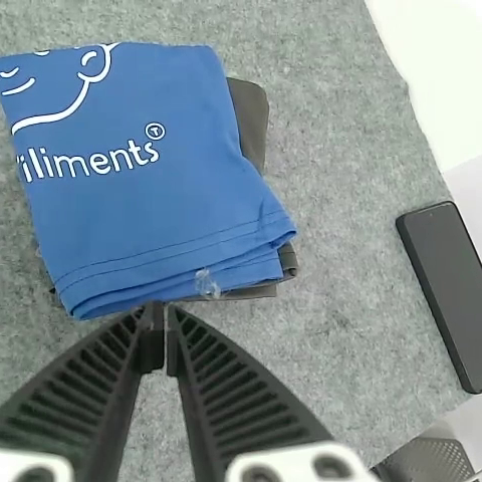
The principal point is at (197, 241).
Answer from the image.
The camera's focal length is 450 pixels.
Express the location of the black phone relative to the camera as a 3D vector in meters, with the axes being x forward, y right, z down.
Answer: (0.409, 0.231, 0.035)
